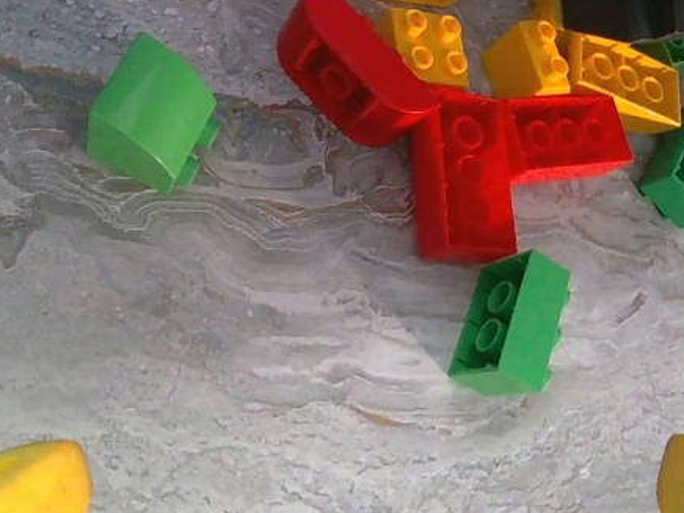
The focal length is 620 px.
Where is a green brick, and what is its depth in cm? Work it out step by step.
Position in the image: (509, 320)
Edge pixels: (493, 394), (537, 252)
Size in pixels = sqrt((537 - 493)^2 + (394 - 252)^2) = 149 px
Physical size ≈ 5.4 cm
Distance = focal length * physical size / size in pixels = 620 * 5.4 / 149 = 22.5 cm
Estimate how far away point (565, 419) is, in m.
0.249
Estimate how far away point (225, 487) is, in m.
0.188
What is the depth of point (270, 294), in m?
0.210
